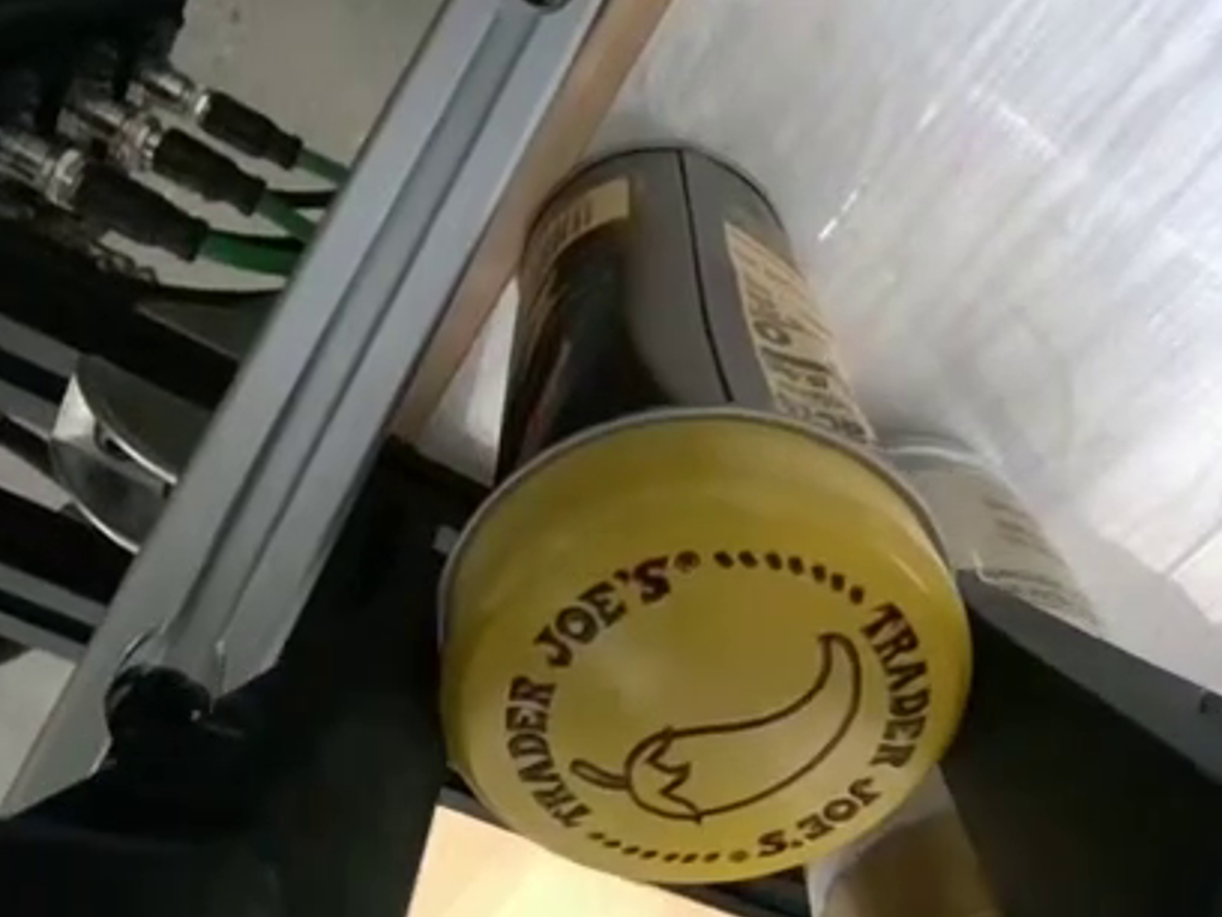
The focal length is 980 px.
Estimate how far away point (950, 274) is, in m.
0.184
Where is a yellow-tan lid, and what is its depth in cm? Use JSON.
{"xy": [711, 660], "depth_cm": 8.5}
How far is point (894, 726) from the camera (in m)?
0.090
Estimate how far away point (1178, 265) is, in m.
0.183
